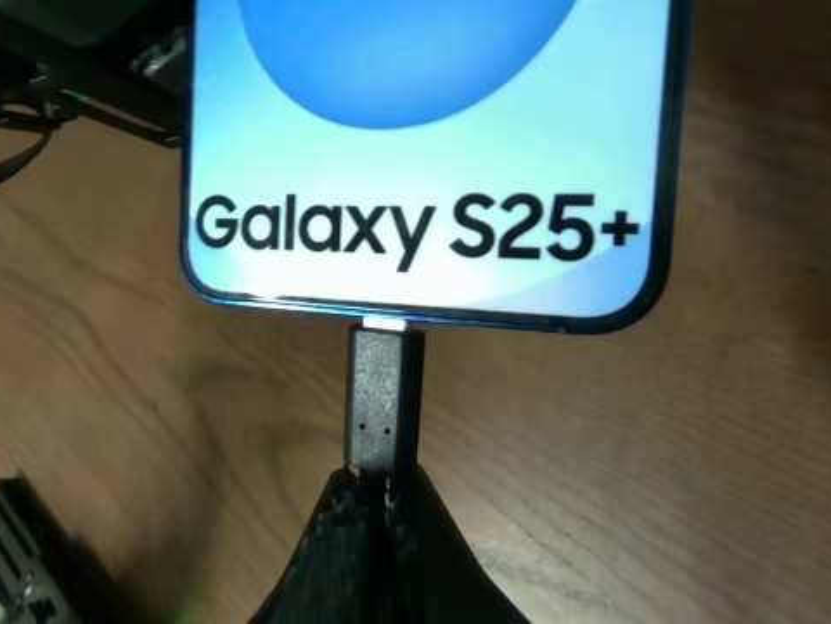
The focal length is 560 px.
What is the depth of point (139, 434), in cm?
41.8
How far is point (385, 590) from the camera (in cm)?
6.4
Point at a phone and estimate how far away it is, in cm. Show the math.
Location: (431, 139)
Edge pixels: (184, 157), (675, 167)
Apparent span = √((675 - 184)² + (167 - 157)²) = 491 px
Physical span ≈ 7.1 cm
Depth = focal length × physical span / apparent span = 560 × 7.1 / 491 = 8.1 cm
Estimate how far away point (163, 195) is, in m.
0.466
